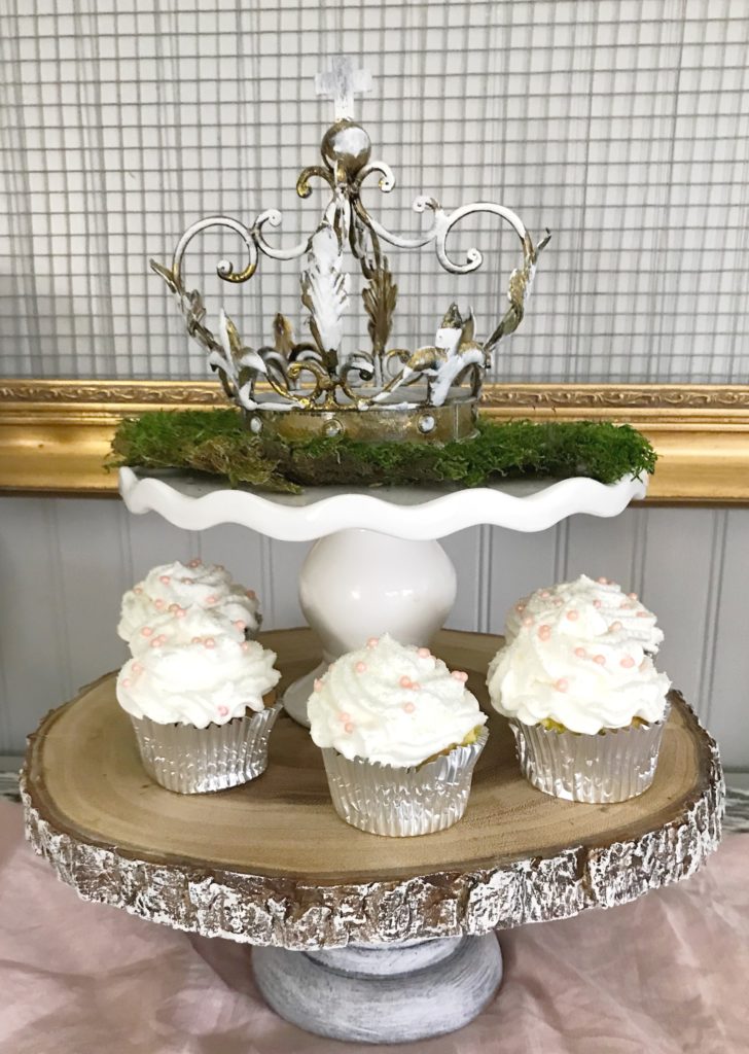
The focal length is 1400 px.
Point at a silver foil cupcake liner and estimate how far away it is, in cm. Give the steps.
Location: (402, 792)
Edge pixels: (331, 796), (470, 785)
Size in pixels = √((470 − 331)² + (796 − 785)²) = 139 px
Real size ≈ 6.5 cm
Distance = focal length × real size / size in pixels = 1400 × 6.5 / 139 = 65.5 cm
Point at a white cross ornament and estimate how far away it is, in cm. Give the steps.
Location: (344, 84)
Edge pixels: (341, 119), (346, 55)
Size in pixels = √((346 − 341)² + (119 − 55)²) = 64 px
Real size ≈ 3.1 cm
Distance = focal length × real size / size in pixels = 1400 × 3.1 / 64 = 67.8 cm
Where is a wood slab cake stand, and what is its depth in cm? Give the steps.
Location: (344, 877)
Edge pixels: (33, 840), (691, 872)
Size in pixels = √((691 − 33)² + (872 − 840)²) = 659 px
Real size ≈ 30.9 cm
Distance = focal length × real size / size in pixels = 1400 × 30.9 / 659 = 65.6 cm
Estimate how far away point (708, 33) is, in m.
0.849
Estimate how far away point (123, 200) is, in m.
0.903
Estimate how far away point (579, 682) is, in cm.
66.0
